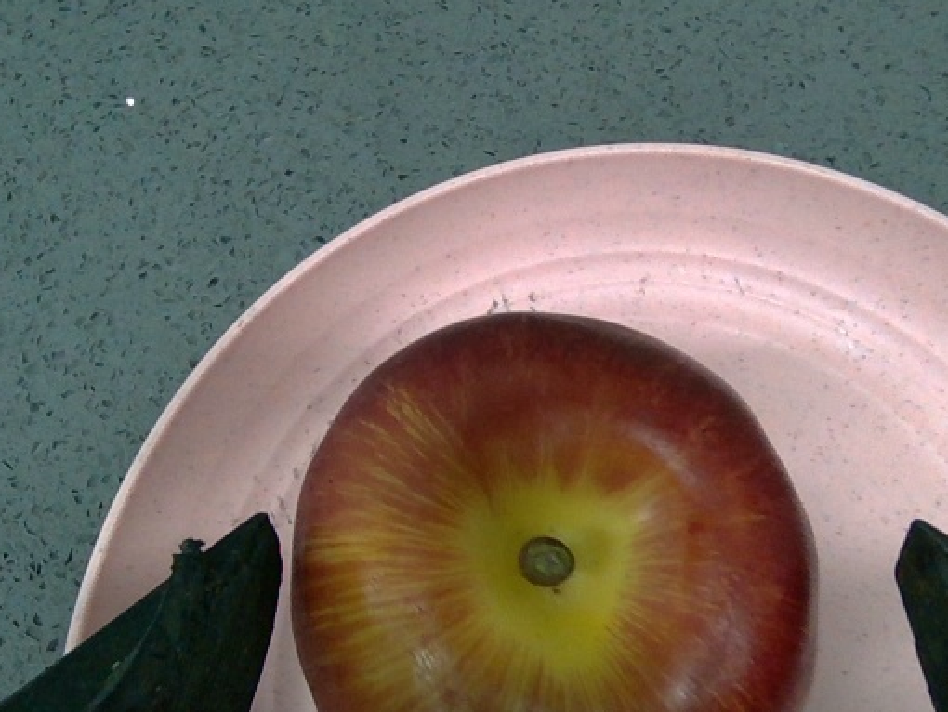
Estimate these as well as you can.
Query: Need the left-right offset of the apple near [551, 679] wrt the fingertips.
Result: It's 0.6 centimetres to the left.
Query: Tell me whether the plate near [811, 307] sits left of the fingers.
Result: No.
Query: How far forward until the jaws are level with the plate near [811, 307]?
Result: 7.9 centimetres in the pointing direction.
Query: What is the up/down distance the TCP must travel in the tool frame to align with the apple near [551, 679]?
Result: Estimate: 0.4 centimetres down.
